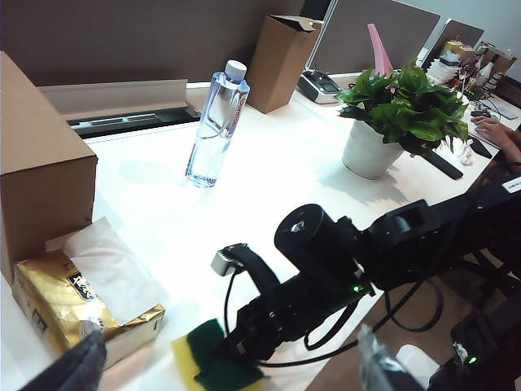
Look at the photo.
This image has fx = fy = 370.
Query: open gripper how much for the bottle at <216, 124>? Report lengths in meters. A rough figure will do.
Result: I'd put it at 0.06 meters.
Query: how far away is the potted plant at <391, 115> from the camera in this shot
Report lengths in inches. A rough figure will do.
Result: Roughly 32 inches.
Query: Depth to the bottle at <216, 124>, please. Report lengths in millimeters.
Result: It's about 615 millimeters away.
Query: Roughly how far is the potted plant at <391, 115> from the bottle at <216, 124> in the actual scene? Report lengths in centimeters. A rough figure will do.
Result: I'd say 41 centimeters.
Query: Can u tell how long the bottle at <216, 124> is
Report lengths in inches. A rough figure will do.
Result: About 9 inches, I think.
